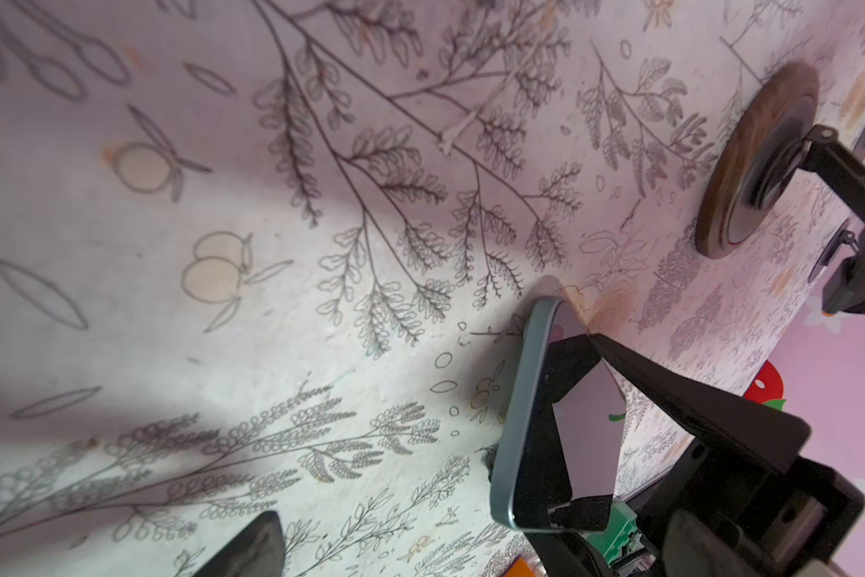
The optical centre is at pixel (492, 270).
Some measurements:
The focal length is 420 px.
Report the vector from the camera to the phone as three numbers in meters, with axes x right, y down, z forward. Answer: (0.031, 0.046, 0.151)
